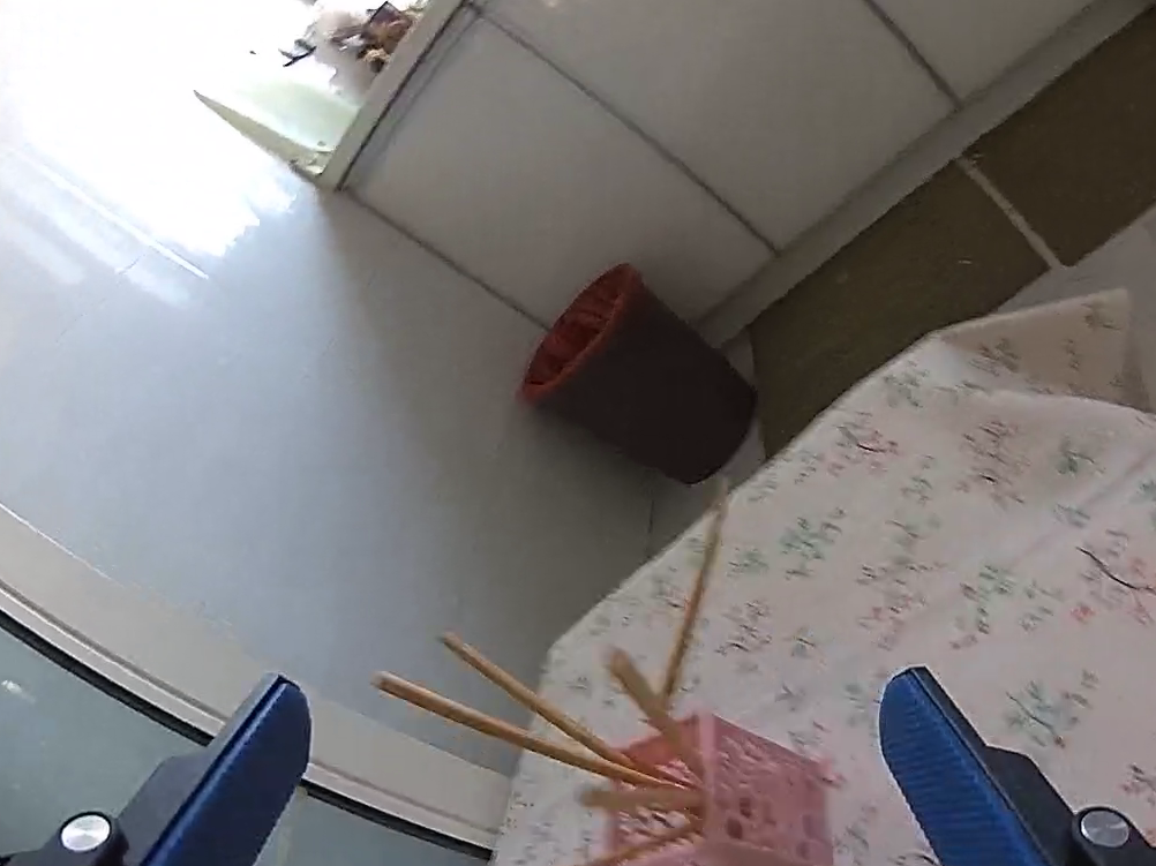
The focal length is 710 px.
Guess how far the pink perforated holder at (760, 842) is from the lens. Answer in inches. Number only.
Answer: 11.9
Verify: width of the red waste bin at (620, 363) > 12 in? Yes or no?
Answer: No
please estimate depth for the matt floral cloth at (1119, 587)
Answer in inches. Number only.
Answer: 10.7
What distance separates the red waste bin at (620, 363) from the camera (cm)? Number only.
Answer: 99.4
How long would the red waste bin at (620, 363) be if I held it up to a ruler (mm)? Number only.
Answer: 366
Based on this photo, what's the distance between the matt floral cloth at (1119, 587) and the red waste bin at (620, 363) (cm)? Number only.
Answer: 78.6
